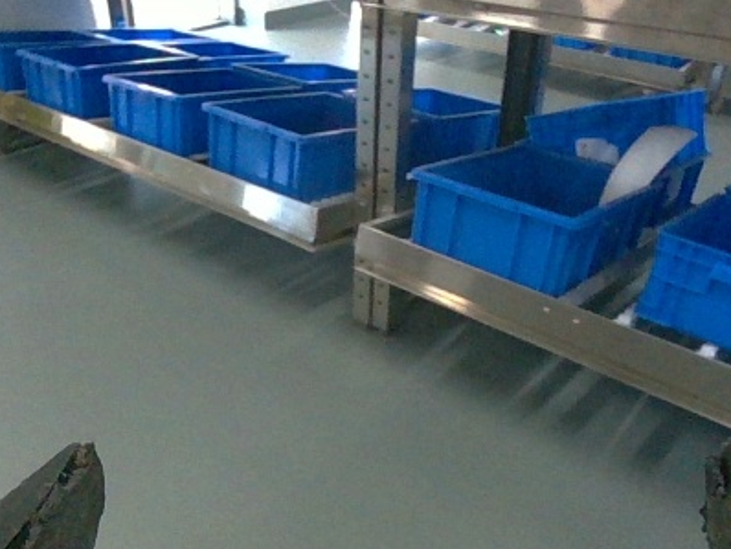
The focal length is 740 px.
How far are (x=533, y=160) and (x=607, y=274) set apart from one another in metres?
0.44

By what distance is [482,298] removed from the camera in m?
1.44

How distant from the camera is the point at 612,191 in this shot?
166.5 cm

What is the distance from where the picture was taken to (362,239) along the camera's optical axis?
159.3cm

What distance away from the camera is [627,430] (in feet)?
5.26

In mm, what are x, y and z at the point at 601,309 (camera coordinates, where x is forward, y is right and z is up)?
(1419, 447, -68)

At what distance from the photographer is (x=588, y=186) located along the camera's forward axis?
1.77 m

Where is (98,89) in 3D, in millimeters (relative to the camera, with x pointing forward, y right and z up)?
(2236, -819, 568)

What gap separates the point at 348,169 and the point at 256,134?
0.23 metres

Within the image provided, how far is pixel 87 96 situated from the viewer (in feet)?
7.28

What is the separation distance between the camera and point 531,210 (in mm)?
1332

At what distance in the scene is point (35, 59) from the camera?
2.30 meters

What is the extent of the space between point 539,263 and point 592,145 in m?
0.56

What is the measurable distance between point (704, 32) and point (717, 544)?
103.0 cm

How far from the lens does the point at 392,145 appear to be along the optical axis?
5.366 ft

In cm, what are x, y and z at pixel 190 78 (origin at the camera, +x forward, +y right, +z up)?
(227.9, -54.5, 60.8)
